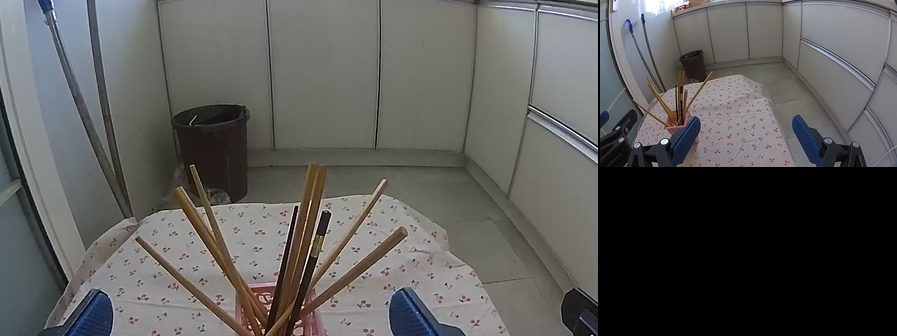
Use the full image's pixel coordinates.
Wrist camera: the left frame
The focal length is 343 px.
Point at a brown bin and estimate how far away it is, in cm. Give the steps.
Pixel: (213, 152)
Edge pixels: (179, 151), (246, 153)
Size in the image = sqrt((246 - 179)**2 + (153 - 151)**2) = 67 px
Real size ~ 22.4 cm
Distance from the camera = focal length * real size / size in the image = 343 * 22.4 / 67 = 114.7 cm
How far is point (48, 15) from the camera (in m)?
0.492
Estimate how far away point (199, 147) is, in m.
1.058
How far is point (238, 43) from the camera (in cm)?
113.7
